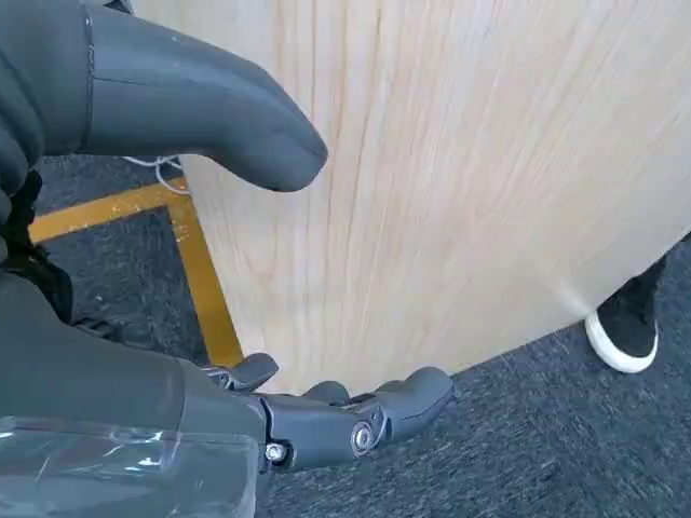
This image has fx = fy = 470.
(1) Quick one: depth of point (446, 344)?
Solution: 589 mm
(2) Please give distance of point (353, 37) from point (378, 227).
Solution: 135 mm
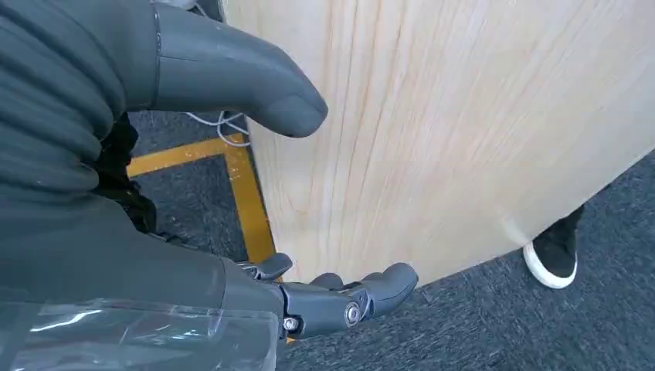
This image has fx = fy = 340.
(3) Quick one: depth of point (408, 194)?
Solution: 330 mm
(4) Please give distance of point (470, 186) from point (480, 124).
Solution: 115 mm
